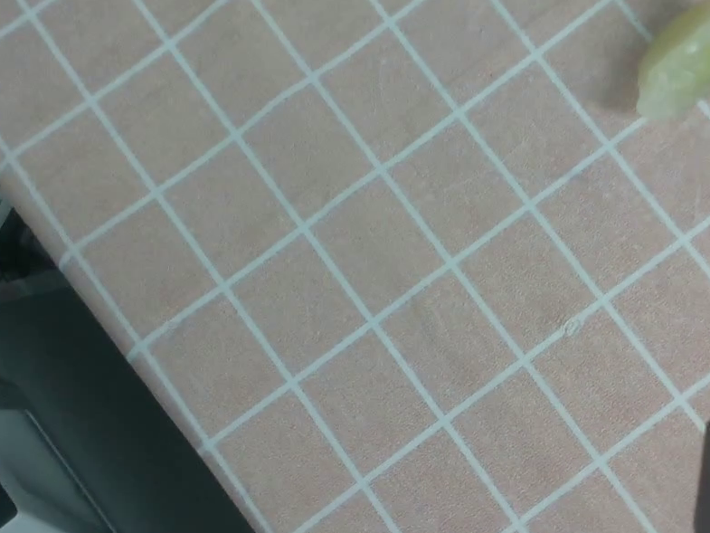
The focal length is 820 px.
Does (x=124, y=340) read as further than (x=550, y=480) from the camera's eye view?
Yes

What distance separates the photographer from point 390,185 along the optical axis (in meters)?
0.343

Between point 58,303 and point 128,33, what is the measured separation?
39.8 centimetres

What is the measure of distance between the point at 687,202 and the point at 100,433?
0.472 metres

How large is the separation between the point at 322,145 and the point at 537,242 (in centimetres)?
9.9

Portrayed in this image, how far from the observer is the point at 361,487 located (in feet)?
1.078

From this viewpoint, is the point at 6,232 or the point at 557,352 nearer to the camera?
the point at 557,352

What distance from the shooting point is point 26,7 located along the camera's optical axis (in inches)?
14.84

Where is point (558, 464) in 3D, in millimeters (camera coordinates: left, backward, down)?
(-81, -318, 79)

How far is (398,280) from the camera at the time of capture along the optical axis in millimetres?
338

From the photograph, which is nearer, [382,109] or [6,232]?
[382,109]

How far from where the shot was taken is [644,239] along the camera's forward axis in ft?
1.066

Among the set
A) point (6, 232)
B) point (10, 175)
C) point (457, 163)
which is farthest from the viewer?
point (6, 232)

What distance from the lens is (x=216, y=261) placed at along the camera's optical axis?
35.0 cm

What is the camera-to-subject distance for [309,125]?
1.152 ft

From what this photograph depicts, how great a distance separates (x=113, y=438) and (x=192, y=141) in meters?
0.353

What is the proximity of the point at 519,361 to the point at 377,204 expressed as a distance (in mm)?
88

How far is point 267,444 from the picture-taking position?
1.102 ft

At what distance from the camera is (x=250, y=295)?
13.61 inches

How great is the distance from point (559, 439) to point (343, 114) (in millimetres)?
161

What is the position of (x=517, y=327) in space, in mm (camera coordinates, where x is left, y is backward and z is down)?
(-66, -328, 25)

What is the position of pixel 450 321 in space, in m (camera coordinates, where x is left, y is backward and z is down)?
(-0.039, -0.332, 0.023)

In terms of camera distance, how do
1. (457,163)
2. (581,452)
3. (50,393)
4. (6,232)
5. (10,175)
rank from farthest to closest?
(6,232)
(50,393)
(10,175)
(457,163)
(581,452)
